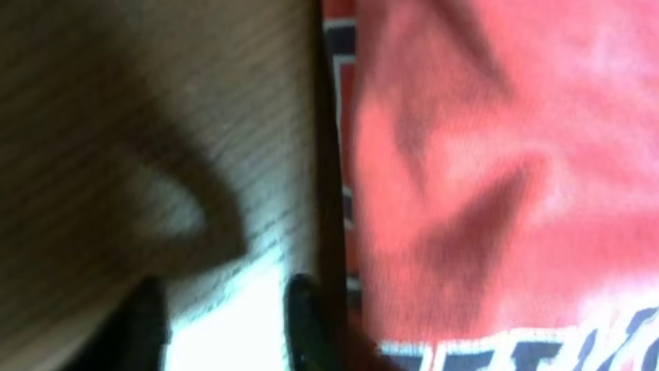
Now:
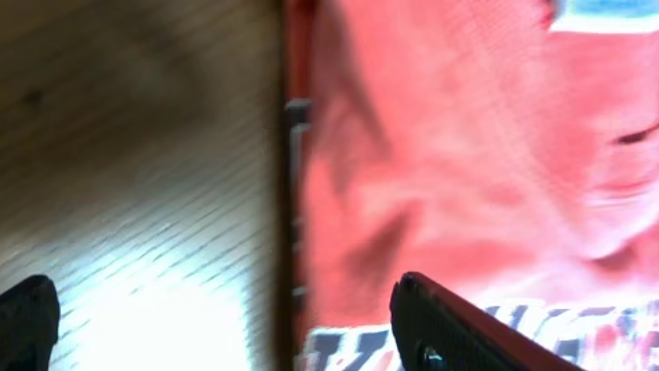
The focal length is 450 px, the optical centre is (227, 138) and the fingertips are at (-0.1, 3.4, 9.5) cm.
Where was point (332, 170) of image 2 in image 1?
[397, 116]
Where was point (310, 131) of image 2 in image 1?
[358, 63]
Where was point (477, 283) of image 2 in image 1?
[631, 279]
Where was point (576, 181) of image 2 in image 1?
out of view
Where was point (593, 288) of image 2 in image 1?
out of view
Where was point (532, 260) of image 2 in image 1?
out of view
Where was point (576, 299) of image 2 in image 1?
out of view
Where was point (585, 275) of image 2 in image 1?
out of view
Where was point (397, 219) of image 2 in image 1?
[505, 186]
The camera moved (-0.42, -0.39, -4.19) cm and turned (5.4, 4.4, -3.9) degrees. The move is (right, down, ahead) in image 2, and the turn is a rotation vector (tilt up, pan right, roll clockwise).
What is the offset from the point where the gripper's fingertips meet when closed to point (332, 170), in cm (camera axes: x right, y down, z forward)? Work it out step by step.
Same point in image 1: (397, 116)
Lens distortion: small
Without the rotation = (397, 116) rotated by (-5.4, -4.4, 3.9) degrees = (358, 169)
Shift in x = 358 - 332 = 26 px
Pixels from centre = 358 - 227 = 131 px
Depth = (focal length * move right - pixels from centre * move ahead) / shift = (450 * (-0.42) - 131 * (-4.19)) / 26 = (-189 - (-548.89)) / 26 = 359.89 / 26 = 13.8 cm
Right of the camera = (x - centre x) * depth / focal length = (332 - 227) * 13.8 / 450 = 3.2 cm
Down from the camera = (y - centre y) * depth / focal length = (170 - 138) * 13.8 / 450 = 1.0 cm
Offset = (right, down, depth) - fingertips = (3.2, 1.0, 13.8) - (-0.1, 3.4, 9.5) = (3.3, -2.4, 4.3) cm
Would closing now pinch that exact spot? no
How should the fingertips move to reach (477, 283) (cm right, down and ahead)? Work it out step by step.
Same point in image 1: (631, 279)
Lens distortion: small
Without the rotation = (631, 279) rotated by (-5.4, -4.4, 3.9) degrees = (574, 342)
Shift in x = 574 - 477 = 97 px
Pixels from centre = 574 - 227 = 347 px
Depth = (focal length * move right - pixels from centre * move ahead) / shift = (450 * (-0.42) - 347 * (-4.19)) / 97 = (-189 - (-1453.93)) / 97 = 1264.93 / 97 = 13.0 cm
Right of the camera = (x - centre x) * depth / focal length = (477 - 227) * 13.0 / 450 = 7.2 cm
Down from the camera = (y - centre y) * depth / focal length = (283 - 138) * 13.0 / 450 = 4.2 cm
Offset = (right, down, depth) - fingertips = (7.2, 4.2, 13.0) - (-0.1, 3.4, 9.5) = (7.3, 0.8, 3.5) cm
Would closing now pinch that exact spot? no
